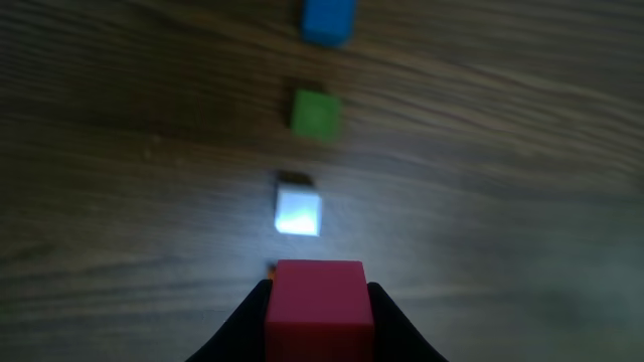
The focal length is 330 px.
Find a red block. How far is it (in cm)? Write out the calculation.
Position in the image: (318, 326)
Opposite edges: (268, 311), (370, 311)
Apparent size = 370 - 268 = 102 px
True size ~ 2.5 cm
Distance from the camera = focal length * true size / apparent size = 330 * 2.5 / 102 = 8.1 cm
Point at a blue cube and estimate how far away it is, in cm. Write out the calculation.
Position in the image: (327, 23)
Opposite edges: (303, 17), (353, 24)
Apparent size = sqrt((353 - 303)**2 + (24 - 17)**2) = 50 px
True size ~ 2.9 cm
Distance from the camera = focal length * true size / apparent size = 330 * 2.9 / 50 = 19.1 cm
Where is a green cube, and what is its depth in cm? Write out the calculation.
Position in the image: (318, 107)
Opposite edges: (293, 111), (339, 120)
Apparent size = sqrt((339 - 293)**2 + (120 - 111)**2) = 47 px
True size ~ 2.7 cm
Distance from the camera = focal length * true size / apparent size = 330 * 2.7 / 47 = 19.0 cm
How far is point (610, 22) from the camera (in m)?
0.24
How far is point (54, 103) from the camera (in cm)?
19.9
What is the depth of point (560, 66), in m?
0.24
